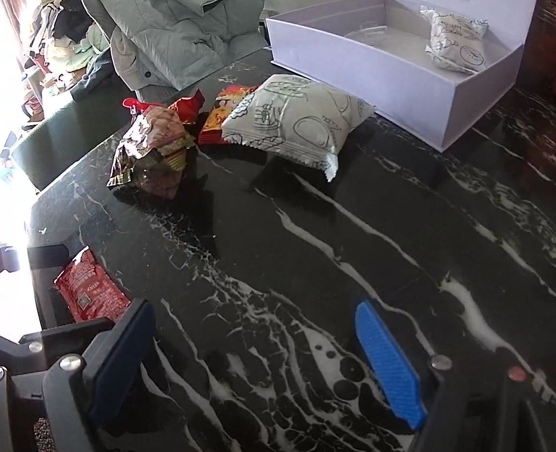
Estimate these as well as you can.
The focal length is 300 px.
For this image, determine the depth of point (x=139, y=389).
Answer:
0.130 metres
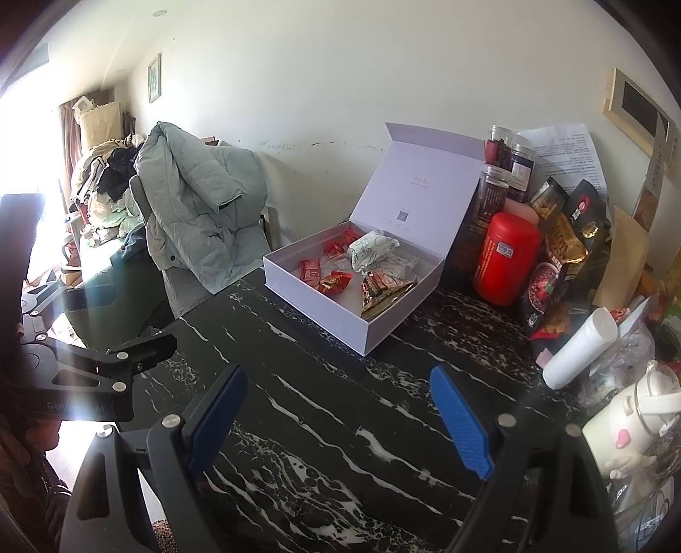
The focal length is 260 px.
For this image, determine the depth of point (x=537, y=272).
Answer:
0.371 metres
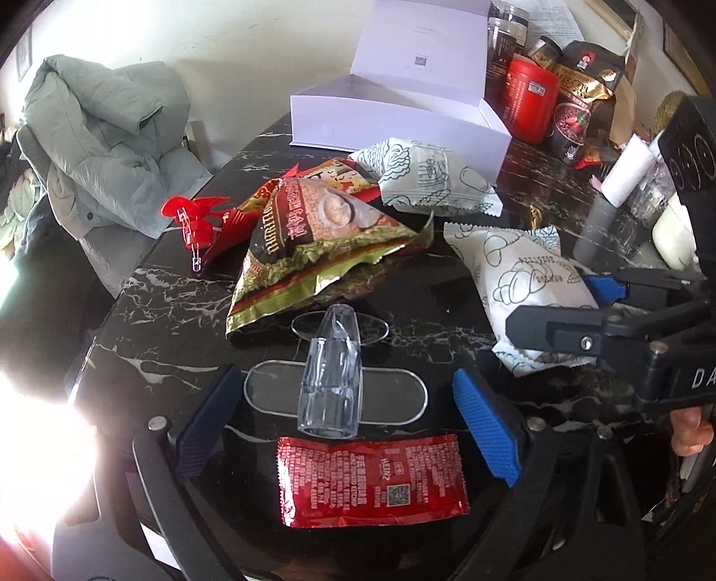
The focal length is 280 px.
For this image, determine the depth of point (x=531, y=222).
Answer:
0.208 metres
